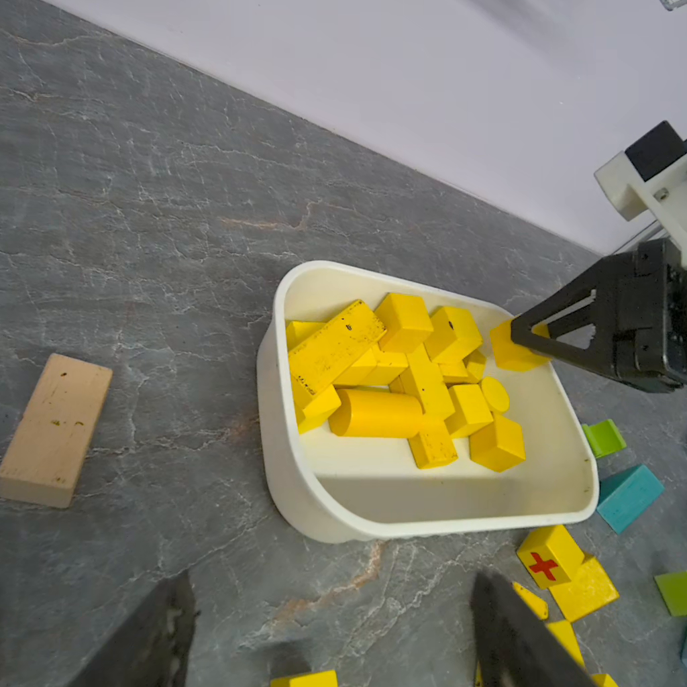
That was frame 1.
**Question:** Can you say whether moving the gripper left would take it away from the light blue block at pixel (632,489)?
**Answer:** Yes

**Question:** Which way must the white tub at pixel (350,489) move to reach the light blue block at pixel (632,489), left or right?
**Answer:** right

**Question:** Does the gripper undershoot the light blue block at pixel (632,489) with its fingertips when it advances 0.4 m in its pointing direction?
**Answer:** No

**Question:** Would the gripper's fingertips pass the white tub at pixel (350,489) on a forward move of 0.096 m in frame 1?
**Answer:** No

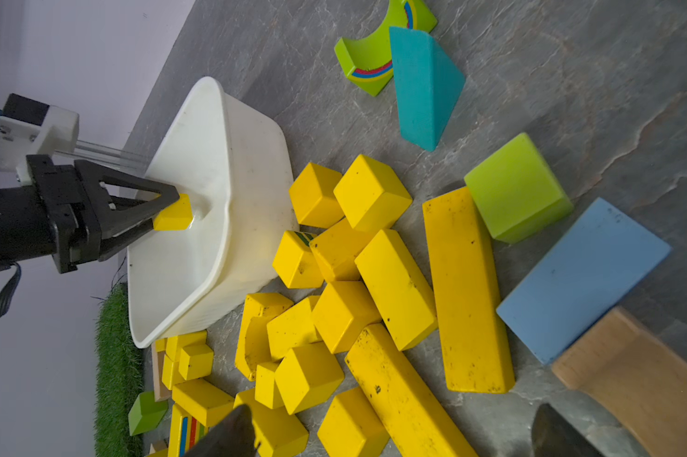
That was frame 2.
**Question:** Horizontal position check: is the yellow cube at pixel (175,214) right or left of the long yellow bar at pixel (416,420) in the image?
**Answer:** left

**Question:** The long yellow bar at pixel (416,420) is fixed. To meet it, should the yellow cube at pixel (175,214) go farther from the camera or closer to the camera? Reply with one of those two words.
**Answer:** closer

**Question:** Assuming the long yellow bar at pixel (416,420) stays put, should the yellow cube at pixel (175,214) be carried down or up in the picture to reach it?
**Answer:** down

